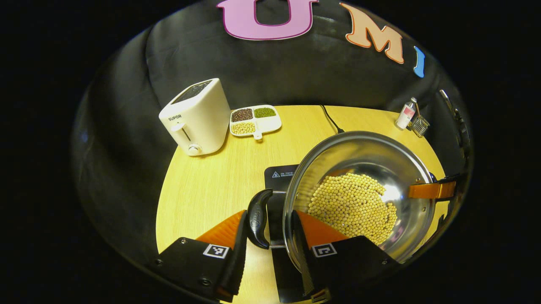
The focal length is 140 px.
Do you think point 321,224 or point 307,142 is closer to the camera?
point 321,224
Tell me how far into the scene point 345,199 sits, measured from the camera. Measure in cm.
18.3 cm
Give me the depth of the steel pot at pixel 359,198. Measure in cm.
18.2 cm
